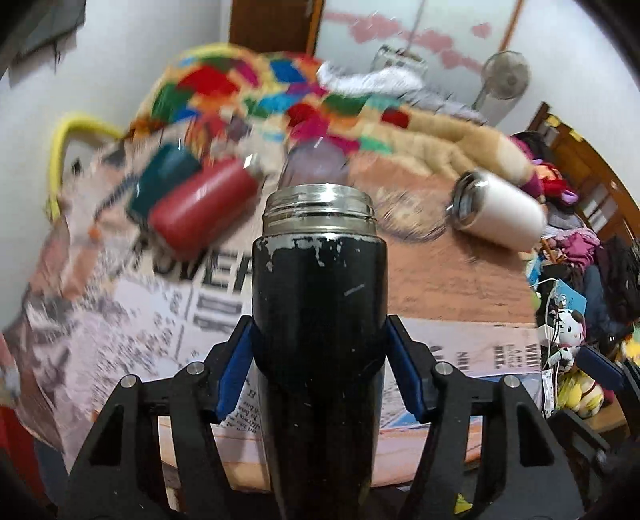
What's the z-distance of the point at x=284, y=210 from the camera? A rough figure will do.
101 millimeters
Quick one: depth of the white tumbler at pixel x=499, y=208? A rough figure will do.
231 millimeters
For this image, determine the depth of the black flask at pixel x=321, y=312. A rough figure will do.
90 millimeters
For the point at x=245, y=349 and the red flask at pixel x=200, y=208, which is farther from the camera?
The red flask at pixel x=200, y=208
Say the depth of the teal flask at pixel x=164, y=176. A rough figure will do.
198 millimeters
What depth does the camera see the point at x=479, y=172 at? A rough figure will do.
244 millimeters
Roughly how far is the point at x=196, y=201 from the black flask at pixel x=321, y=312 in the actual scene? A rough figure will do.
169 millimeters
